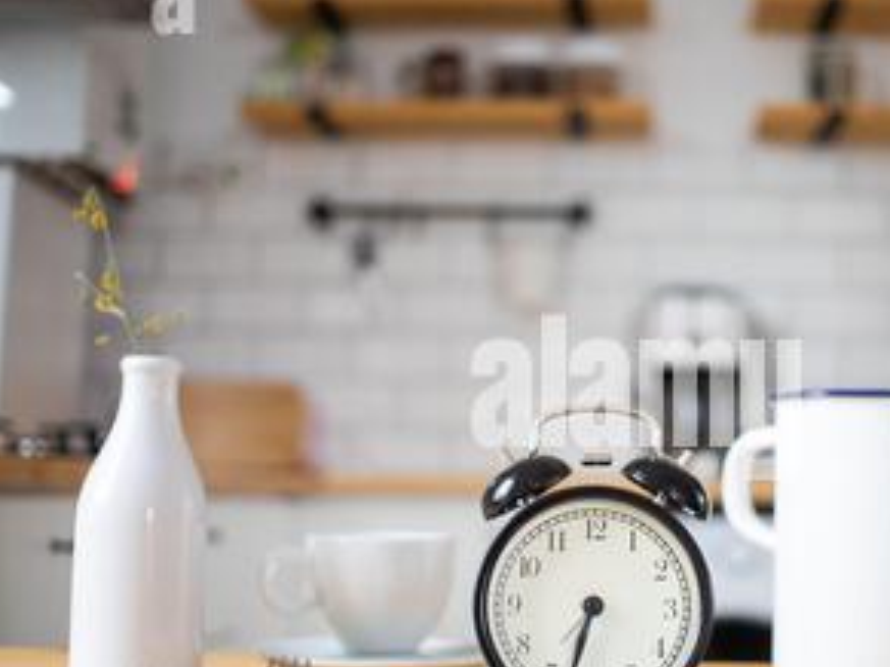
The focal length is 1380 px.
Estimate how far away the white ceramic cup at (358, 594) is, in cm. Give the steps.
Opposite edges: (261, 591), (451, 591)
Physical size ≈ 14.8 cm
Apparent size = 451 − 261 = 190 px
Distance from the camera = focal length × physical size ÷ apparent size = 1380 × 14.8 ÷ 190 = 107.5 cm
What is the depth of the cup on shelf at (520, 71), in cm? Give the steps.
Opposite edges: (487, 70), (554, 70)
Physical size ≈ 16.6 cm
Apparent size = 554 − 487 = 67 px
Distance from the camera = focal length × physical size ÷ apparent size = 1380 × 16.6 ÷ 67 = 341.9 cm
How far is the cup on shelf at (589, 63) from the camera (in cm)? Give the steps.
Opposite edges: (556, 67), (622, 67)
Physical size ≈ 16.4 cm
Apparent size = 622 − 556 = 66 px
Distance from the camera = focal length × physical size ÷ apparent size = 1380 × 16.4 ÷ 66 = 342.9 cm
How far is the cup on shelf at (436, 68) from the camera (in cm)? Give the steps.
Opposite edges: (398, 73), (467, 73)
Physical size ≈ 17.0 cm
Apparent size = 467 − 398 = 69 px
Distance from the camera = focal length × physical size ÷ apparent size = 1380 × 17.0 ÷ 69 = 340.0 cm
